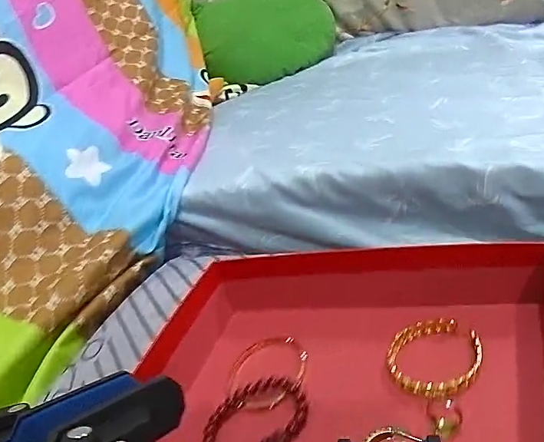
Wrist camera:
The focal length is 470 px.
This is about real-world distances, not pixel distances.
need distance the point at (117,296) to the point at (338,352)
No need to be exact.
approximately 29 centimetres

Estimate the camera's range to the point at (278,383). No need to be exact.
approximately 28 centimetres

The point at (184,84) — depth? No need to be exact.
approximately 81 centimetres

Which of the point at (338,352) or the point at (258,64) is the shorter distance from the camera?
the point at (338,352)

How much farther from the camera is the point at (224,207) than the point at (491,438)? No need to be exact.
approximately 34 centimetres

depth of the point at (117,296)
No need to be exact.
approximately 49 centimetres

